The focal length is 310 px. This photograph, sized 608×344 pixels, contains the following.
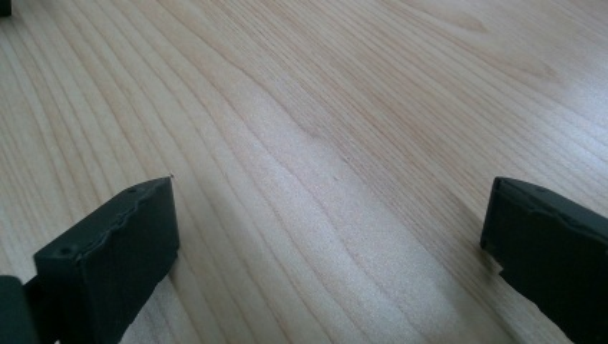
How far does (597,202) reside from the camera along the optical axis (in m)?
0.100

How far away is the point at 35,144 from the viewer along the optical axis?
0.367 ft

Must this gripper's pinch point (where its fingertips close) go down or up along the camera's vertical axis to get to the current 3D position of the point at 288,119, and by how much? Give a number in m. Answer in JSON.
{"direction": "up", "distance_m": 0.026}

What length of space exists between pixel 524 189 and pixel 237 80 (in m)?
0.102

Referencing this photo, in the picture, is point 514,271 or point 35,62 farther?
point 35,62

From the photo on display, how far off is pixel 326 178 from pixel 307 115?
1.05 inches

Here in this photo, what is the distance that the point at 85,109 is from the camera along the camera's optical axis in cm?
11.9

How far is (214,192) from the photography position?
10.3cm

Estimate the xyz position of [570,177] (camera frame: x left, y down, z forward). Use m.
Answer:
(-0.090, 0.002, 0.104)

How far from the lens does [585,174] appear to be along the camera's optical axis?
10.5cm

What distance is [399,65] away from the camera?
12.7cm

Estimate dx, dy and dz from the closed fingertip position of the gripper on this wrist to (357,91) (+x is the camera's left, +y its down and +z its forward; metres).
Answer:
(-0.012, -0.038, 0.009)

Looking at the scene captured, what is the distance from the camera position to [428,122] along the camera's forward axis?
115 mm

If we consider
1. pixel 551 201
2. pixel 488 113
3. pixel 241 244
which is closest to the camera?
pixel 551 201

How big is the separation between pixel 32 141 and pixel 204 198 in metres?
0.070

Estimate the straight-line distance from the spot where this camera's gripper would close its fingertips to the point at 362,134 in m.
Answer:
0.024

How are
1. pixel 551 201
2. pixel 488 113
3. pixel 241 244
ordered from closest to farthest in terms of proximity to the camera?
pixel 551 201 < pixel 241 244 < pixel 488 113

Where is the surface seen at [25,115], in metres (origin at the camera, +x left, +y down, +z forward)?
(0.106, -0.021, 0.118)

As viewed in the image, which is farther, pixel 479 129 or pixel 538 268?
pixel 479 129

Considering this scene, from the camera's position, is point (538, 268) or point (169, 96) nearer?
point (538, 268)

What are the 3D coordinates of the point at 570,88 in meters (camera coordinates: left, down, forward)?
(-0.105, -0.033, 0.121)

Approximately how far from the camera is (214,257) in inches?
3.68

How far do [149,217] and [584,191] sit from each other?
13.1cm

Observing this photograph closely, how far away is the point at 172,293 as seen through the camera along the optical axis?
3.51 inches

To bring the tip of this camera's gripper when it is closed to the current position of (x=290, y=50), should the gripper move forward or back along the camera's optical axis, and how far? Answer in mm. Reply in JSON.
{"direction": "forward", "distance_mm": 19}

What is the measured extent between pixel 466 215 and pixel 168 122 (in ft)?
0.356

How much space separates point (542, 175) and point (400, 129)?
0.049 m
